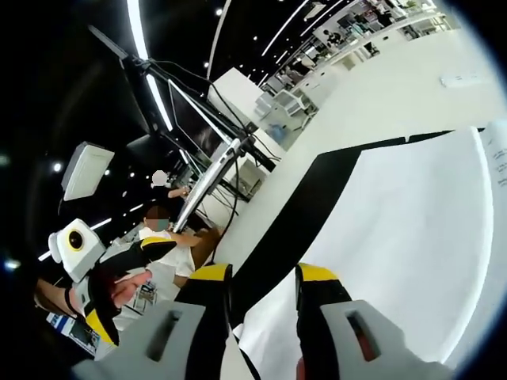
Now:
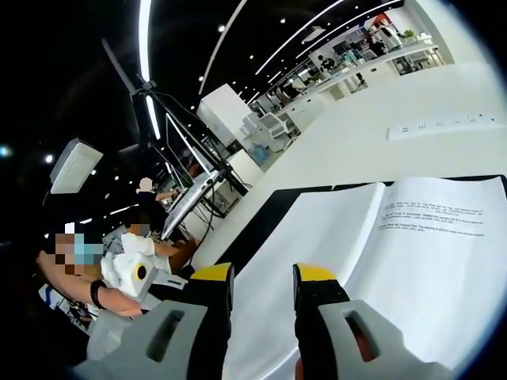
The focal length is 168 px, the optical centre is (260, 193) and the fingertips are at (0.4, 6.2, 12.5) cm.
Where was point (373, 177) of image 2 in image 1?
[448, 125]
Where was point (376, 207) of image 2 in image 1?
[484, 156]
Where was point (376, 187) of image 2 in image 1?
[472, 132]
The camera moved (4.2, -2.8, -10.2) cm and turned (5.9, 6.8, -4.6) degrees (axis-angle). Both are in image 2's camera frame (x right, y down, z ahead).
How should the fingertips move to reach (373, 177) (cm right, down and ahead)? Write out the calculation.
In image 1: (448, 125)
Lens distortion: too large to triangulate
Depth ≈ 21.4 cm
Right of the camera ≈ 17.4 cm
Down from the camera ≈ -2.4 cm
From the fingertips = (right, down, depth) - fingertips = (17.4, -2.4, 21.4) - (0.4, 6.2, 12.5) = (17.0, -8.6, 8.9) cm
Between the fingers? no
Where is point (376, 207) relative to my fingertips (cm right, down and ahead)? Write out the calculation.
In image 1: (484, 156)
Lens distortion: too large to triangulate
Depth ≈ 16.2 cm
Right of the camera ≈ 13.7 cm
Down from the camera ≈ 1.6 cm
From the fingertips = (right, down, depth) - fingertips = (13.7, 1.6, 16.2) - (0.4, 6.2, 12.5) = (13.3, -4.6, 3.7) cm
Between the fingers? no
